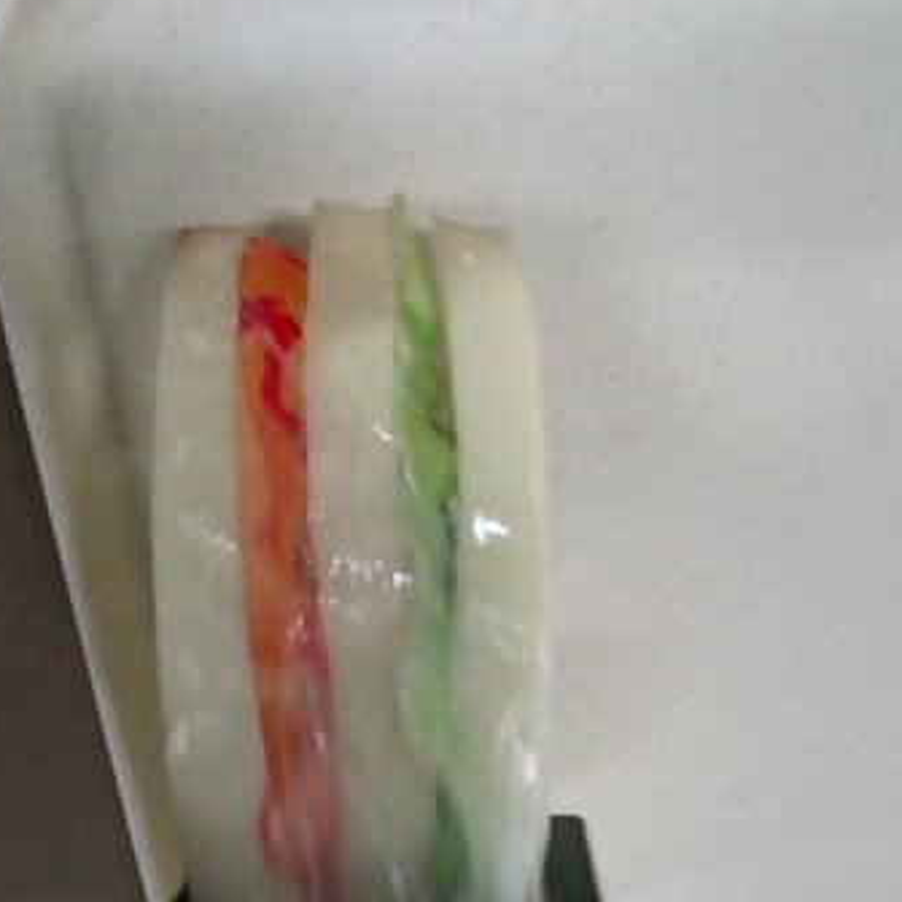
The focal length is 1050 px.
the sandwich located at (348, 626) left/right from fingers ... 0.3 centimetres left
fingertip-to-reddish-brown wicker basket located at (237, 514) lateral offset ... reddish-brown wicker basket not visible
